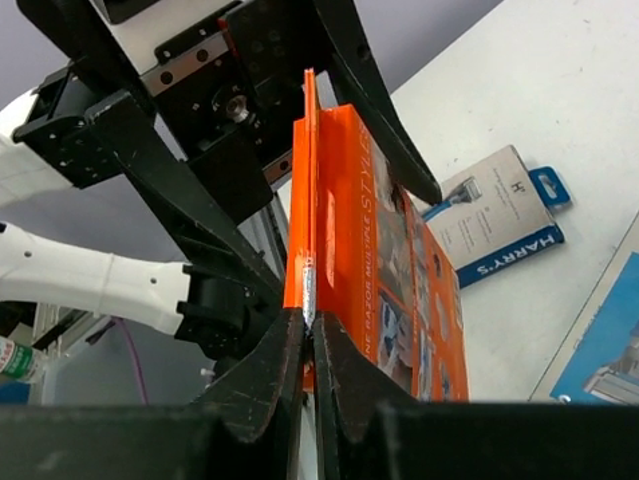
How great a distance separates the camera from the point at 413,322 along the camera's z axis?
8.17 inches

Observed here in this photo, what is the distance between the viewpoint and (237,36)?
24.7 cm

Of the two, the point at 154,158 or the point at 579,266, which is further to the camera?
the point at 579,266

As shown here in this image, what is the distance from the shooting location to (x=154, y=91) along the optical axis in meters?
0.244

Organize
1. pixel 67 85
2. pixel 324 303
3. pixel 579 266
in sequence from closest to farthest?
pixel 324 303 < pixel 67 85 < pixel 579 266

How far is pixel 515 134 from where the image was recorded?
59.0 cm

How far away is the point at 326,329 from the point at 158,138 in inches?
5.76

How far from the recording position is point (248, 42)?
251 mm

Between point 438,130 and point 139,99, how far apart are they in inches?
18.74

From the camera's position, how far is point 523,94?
0.610 m

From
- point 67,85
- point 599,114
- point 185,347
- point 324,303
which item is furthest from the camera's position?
point 185,347

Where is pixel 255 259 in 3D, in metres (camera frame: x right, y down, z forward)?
(-0.029, 0.009, 0.234)

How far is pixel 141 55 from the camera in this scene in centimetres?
24.0

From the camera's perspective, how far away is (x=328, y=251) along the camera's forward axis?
0.531 feet

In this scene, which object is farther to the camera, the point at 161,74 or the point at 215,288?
the point at 215,288

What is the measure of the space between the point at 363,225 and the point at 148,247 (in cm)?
76.1

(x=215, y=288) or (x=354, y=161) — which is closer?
(x=354, y=161)

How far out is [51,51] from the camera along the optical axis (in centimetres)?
63.2

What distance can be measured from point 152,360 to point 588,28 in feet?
2.392

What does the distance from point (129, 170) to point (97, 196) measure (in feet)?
2.032

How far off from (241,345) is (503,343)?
0.276 meters

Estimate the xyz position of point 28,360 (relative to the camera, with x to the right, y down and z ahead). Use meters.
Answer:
(-0.554, 0.228, 0.987)

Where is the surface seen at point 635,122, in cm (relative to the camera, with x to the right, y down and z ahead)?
(30.4, -11.3, 50.8)
